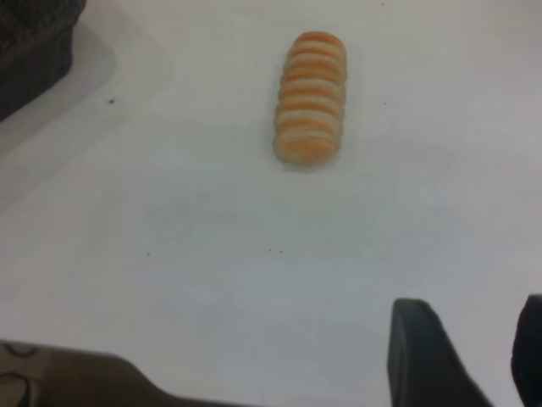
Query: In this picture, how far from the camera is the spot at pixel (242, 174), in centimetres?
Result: 48.2
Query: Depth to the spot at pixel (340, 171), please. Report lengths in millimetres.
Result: 483
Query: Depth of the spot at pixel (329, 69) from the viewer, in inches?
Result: 19.3
